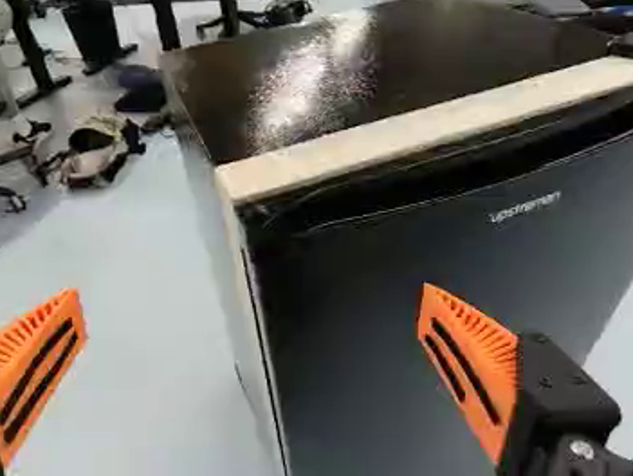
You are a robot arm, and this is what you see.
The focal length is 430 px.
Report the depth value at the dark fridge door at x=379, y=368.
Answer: ~456 mm
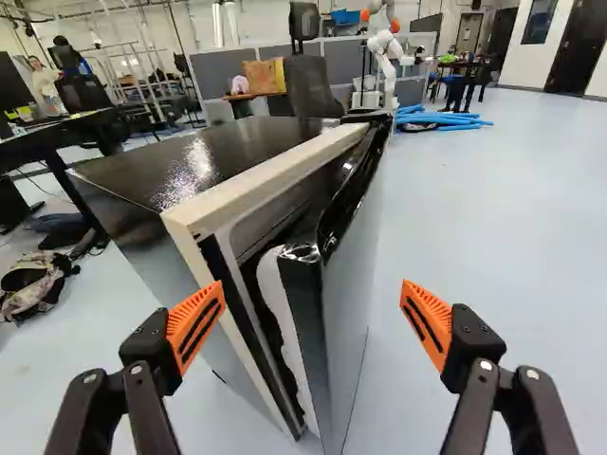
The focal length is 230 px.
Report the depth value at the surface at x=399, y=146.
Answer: ~2897 mm
